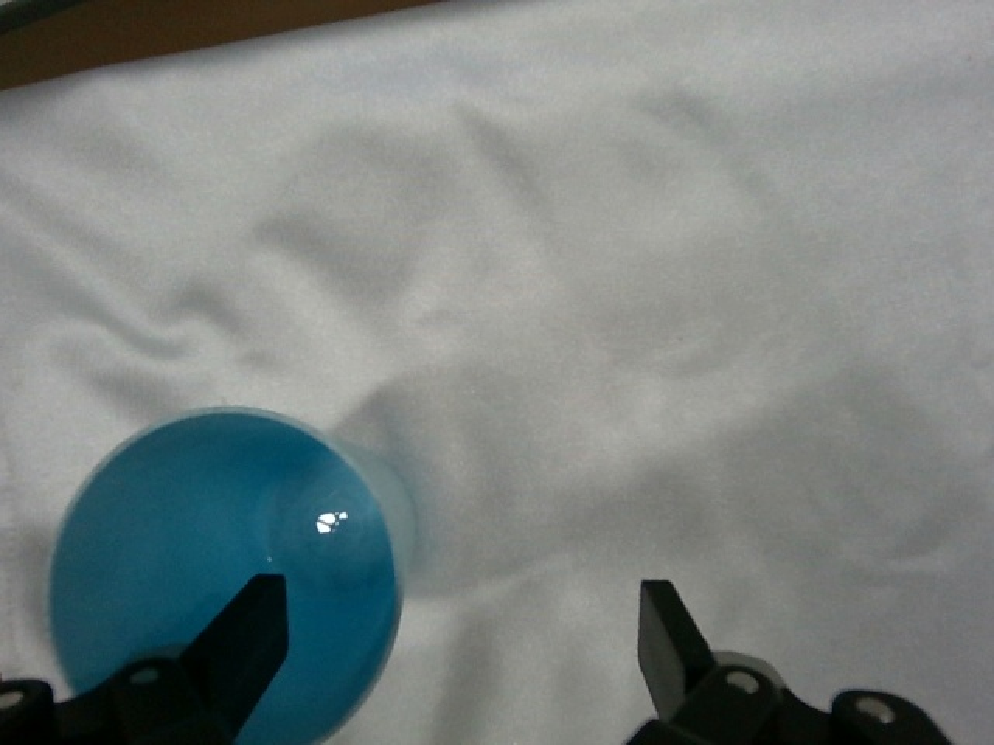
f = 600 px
how far ahead along the gripper direction is the blue cup seen at <219, 497>
Measure in mm.
19 millimetres

Is the target, the blue cup seen at <219, 497>, left or right of where the fingers are?
left

